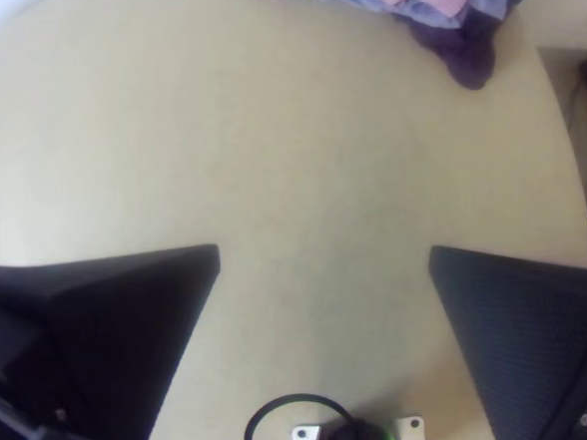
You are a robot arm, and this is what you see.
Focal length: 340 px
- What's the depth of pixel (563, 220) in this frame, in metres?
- I'd say 0.255 metres.
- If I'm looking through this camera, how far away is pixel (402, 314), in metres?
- Its depth is about 0.274 metres.
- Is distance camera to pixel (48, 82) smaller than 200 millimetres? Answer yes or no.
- no
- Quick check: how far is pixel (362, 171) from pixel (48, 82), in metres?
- roughly 0.467 metres
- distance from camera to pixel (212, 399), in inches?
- Roughly 11.4 inches.
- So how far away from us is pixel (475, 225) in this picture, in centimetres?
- Estimated at 27.2 centimetres.
